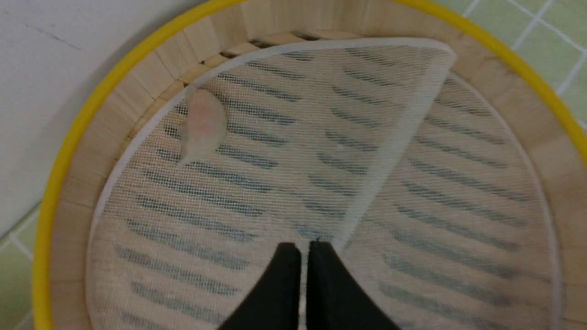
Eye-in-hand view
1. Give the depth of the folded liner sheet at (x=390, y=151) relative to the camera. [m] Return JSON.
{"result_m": 0.232}
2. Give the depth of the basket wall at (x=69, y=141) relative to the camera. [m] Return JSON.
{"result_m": 0.189}
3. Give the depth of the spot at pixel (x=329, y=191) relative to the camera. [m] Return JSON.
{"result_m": 0.226}
